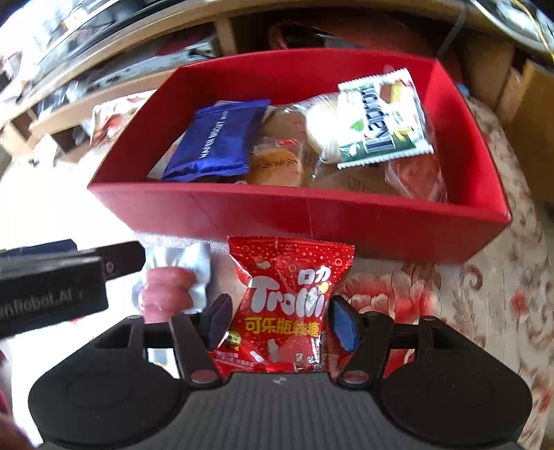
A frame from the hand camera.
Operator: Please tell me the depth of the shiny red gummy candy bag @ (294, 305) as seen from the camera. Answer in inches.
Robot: 5.3 in
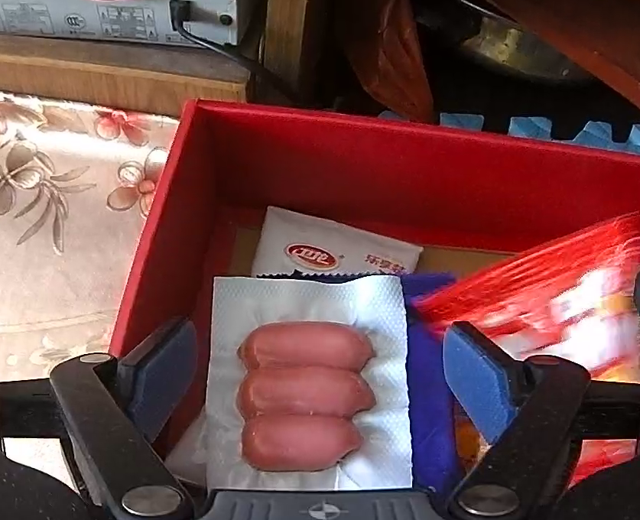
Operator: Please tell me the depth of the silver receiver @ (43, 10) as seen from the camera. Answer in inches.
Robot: 10.9 in
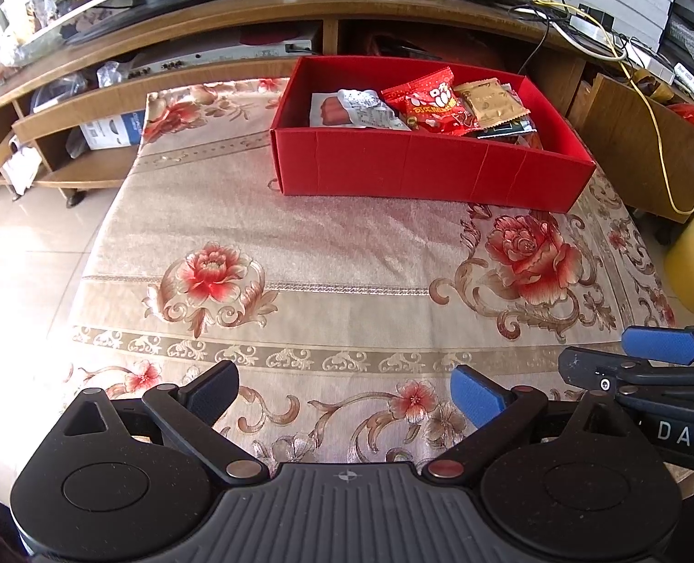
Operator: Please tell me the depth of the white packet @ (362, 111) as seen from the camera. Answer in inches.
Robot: 9.7 in
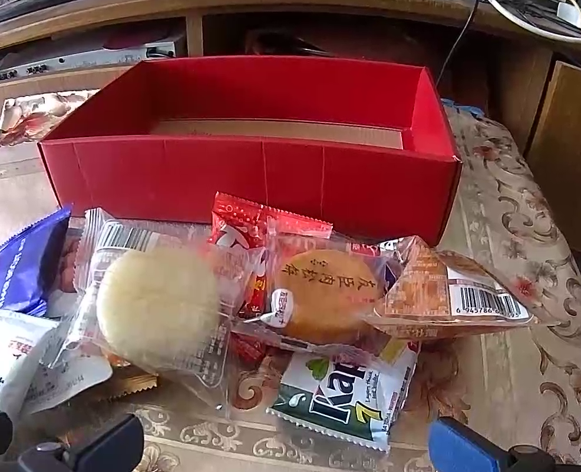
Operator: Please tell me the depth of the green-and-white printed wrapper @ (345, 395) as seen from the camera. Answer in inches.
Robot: 7.3 in
